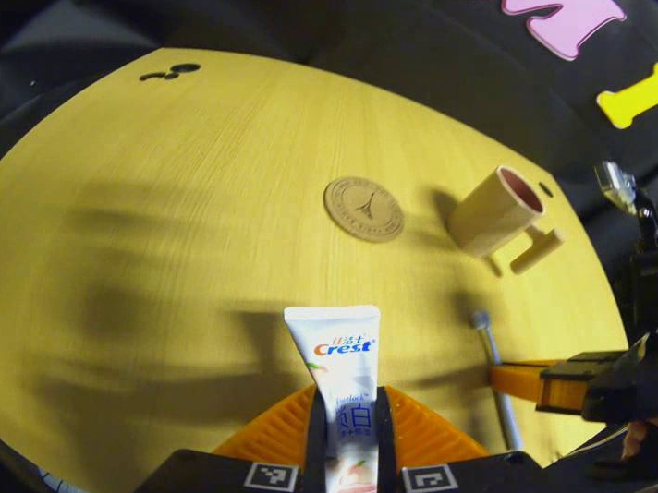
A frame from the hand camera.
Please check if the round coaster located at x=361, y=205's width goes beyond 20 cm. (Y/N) N
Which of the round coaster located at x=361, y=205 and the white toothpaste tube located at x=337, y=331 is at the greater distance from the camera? round coaster
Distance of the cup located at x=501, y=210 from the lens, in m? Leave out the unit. 0.283
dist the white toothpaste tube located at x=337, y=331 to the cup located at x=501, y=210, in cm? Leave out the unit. 25.3
